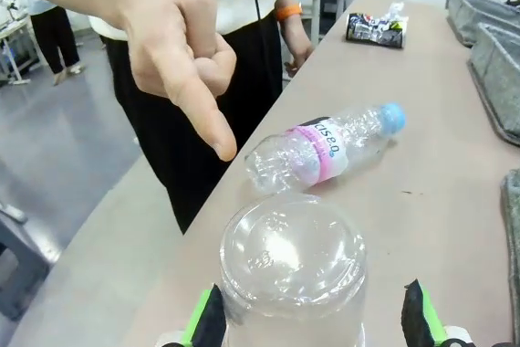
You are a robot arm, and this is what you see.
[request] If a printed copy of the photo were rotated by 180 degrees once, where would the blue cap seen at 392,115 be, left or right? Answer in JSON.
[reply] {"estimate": "left"}
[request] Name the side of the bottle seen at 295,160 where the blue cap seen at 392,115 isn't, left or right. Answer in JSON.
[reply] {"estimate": "left"}
